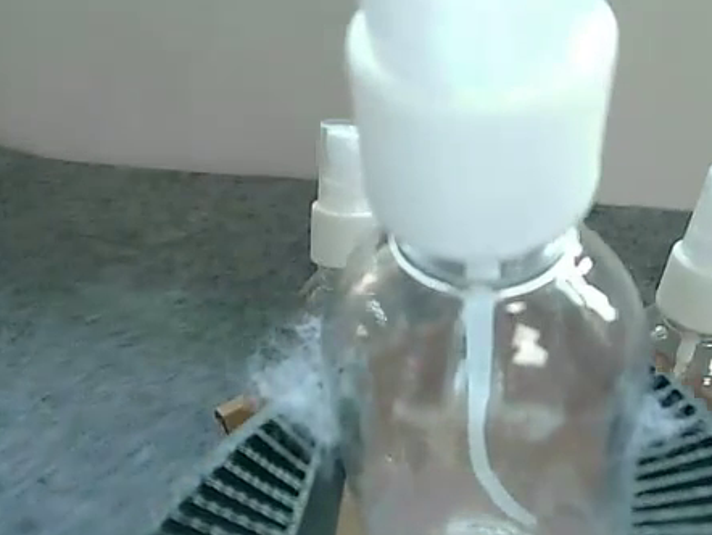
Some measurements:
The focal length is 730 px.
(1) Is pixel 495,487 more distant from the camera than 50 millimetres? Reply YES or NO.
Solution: YES
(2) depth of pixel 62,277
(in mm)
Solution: approx. 409 millimetres
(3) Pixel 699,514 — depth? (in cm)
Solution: approx. 8.4 centimetres
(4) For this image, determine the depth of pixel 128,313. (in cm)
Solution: approx. 37.9 centimetres
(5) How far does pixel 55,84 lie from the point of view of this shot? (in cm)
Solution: approx. 48.1 centimetres
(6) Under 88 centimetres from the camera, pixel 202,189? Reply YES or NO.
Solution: YES
